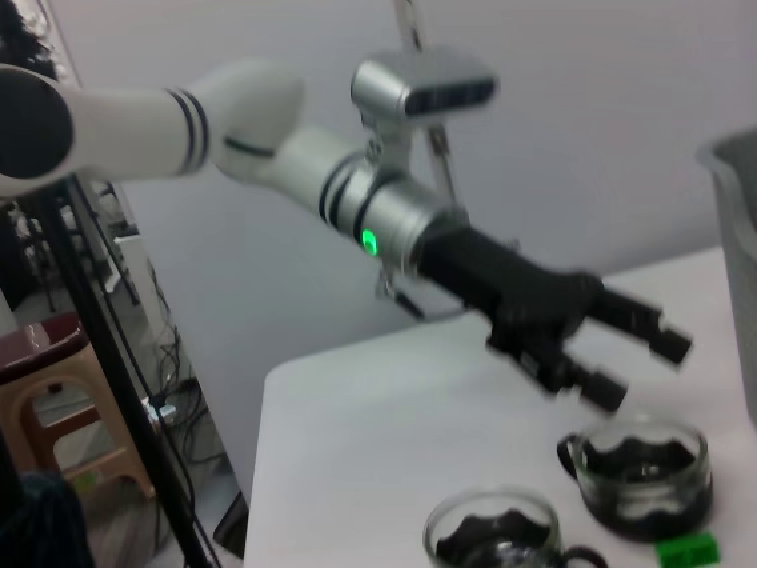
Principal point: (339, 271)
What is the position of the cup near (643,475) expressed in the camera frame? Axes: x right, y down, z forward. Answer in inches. [7.1, 4.7, 19.0]
